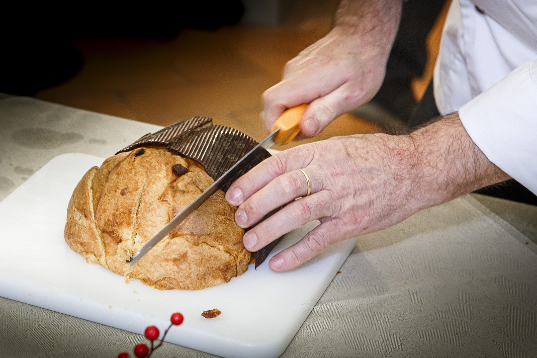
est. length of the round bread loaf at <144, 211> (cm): 18
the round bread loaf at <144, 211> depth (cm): 80
